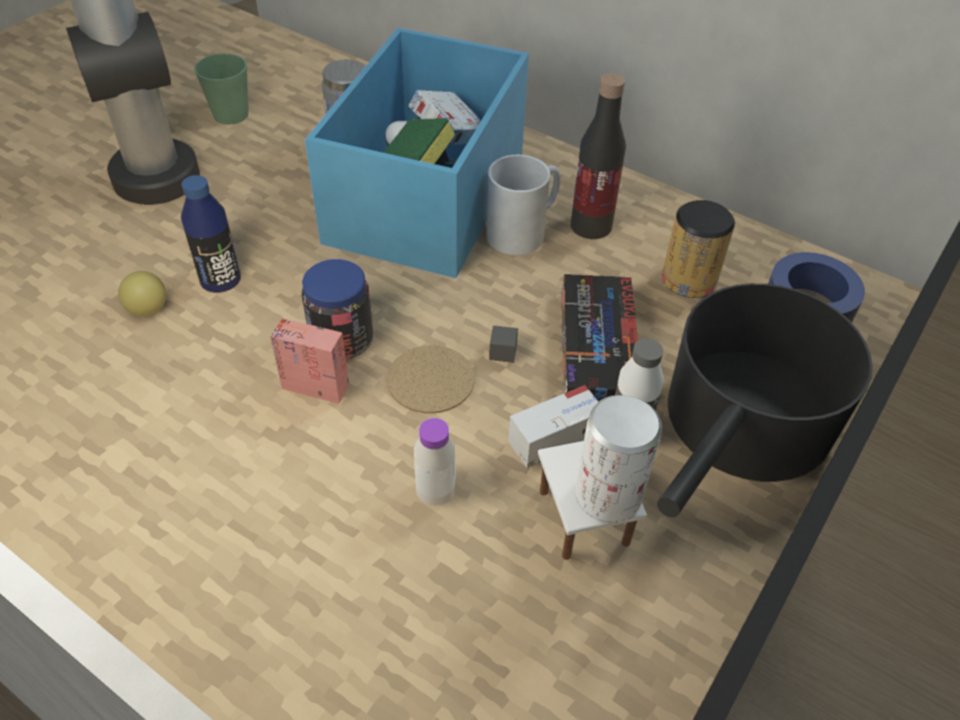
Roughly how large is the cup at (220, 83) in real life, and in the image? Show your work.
True size ≈ 10.9 cm
Edge pixels: (219, 53), (223, 123)
Apparent size = √((223 − 219)² + (123 − 53)²) = 70 px
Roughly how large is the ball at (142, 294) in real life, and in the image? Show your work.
True size ≈ 5.4 cm
Edge pixels: (142, 271), (142, 315)
Apparent size = 315 − 271 = 44 px
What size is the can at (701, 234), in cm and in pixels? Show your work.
True size ≈ 12.5 cm
Edge pixels: (686, 296), (710, 201)
Apparent size = √((710 − 686)² + (296 − 201)²) = 98 px
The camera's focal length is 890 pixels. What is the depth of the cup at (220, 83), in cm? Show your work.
Depth = focal length × true size ÷ apparent size = 890 × 10.9 ÷ 70 = 138.6 cm
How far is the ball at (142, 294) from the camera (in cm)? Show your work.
Depth = focal length × true size ÷ apparent size = 890 × 5.4 ÷ 44 = 109.2 cm
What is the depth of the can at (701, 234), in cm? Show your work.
Depth = focal length × true size ÷ apparent size = 890 × 12.5 ÷ 98 = 113.5 cm
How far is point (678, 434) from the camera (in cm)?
101.5
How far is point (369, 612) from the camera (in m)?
0.864
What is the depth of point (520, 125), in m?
1.312
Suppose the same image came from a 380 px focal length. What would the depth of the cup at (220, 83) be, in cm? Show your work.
Depth = focal length × true size ÷ apparent size = 380 × 10.9 ÷ 70 = 59.2 cm
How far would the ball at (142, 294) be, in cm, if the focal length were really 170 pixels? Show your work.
Depth = focal length × true size ÷ apparent size = 170 × 5.4 ÷ 44 = 20.9 cm
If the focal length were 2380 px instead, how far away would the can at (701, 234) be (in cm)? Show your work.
Depth = focal length × true size ÷ apparent size = 2380 × 12.5 ÷ 98 = 303.6 cm
